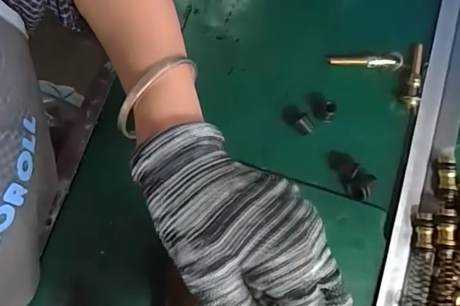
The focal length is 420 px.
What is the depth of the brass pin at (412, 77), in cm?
38.3
